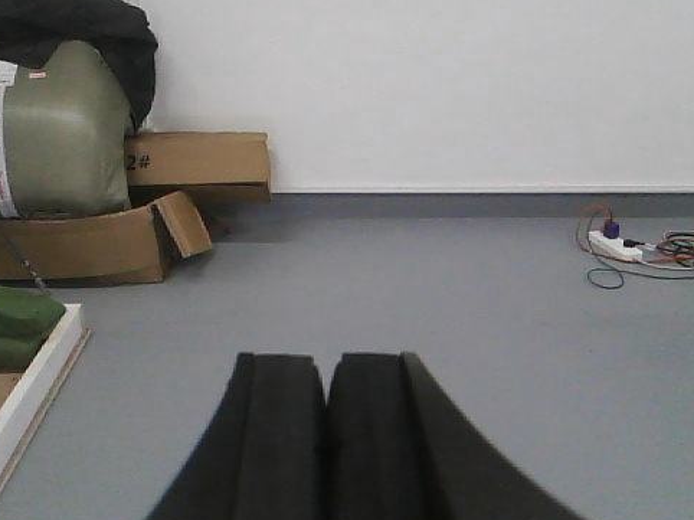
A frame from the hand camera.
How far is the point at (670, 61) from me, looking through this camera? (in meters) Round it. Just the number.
2.5
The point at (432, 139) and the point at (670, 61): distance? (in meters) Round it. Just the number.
0.9
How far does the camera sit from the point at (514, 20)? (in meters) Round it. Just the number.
2.4
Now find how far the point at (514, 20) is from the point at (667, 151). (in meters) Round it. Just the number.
0.8
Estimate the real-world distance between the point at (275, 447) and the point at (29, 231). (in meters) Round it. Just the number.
2.1
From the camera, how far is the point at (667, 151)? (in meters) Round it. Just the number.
2.6
